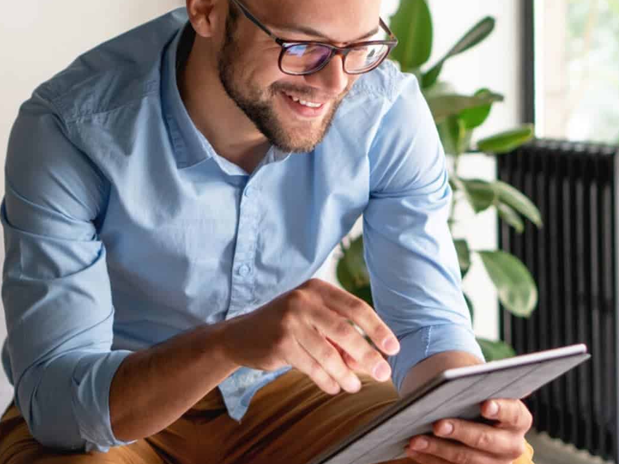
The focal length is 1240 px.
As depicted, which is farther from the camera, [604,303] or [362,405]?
[604,303]

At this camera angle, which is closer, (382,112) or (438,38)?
(382,112)

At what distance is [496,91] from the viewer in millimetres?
3505

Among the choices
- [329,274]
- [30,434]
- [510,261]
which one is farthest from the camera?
[329,274]

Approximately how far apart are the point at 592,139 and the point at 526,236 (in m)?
0.54

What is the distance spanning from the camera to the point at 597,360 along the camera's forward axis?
114 inches

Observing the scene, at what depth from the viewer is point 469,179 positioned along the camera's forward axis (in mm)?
2836

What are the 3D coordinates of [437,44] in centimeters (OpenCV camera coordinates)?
(35, -51, 334)

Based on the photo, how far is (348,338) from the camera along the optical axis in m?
1.19

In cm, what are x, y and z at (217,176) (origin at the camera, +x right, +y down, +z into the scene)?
(-12, -7, 160)

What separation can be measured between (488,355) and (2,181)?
1501mm

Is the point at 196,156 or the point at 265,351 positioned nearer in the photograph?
the point at 265,351

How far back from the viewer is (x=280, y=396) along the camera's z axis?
1.65 m

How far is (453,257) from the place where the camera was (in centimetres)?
168

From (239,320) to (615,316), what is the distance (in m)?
1.73

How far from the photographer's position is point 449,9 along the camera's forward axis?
3376 millimetres

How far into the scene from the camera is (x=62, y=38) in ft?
11.5

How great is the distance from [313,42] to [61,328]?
44 centimetres

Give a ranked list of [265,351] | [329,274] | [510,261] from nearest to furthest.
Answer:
[265,351], [510,261], [329,274]

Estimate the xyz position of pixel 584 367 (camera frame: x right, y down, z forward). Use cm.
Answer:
(65, 32, 293)

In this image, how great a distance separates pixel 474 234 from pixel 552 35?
2.01 ft

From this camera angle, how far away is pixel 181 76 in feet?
5.44

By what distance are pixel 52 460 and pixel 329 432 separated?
0.34 metres
